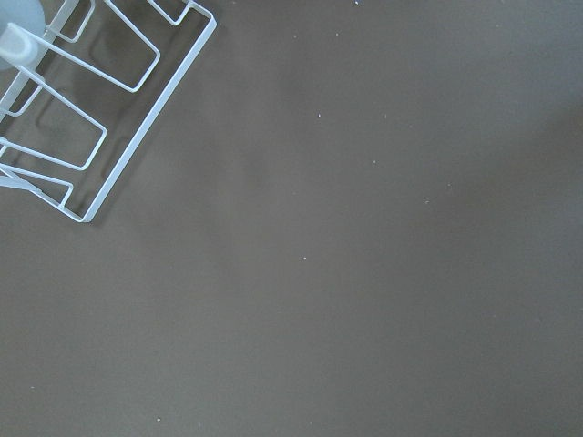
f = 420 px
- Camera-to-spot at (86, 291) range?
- 39.9 centimeters.
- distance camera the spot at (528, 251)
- 38.0 centimeters.
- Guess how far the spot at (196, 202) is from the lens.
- 39.6 centimeters.
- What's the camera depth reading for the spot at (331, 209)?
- 39.0 centimeters.
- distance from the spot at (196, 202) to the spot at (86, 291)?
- 13.4 centimeters.
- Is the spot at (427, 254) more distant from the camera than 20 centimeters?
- Yes.
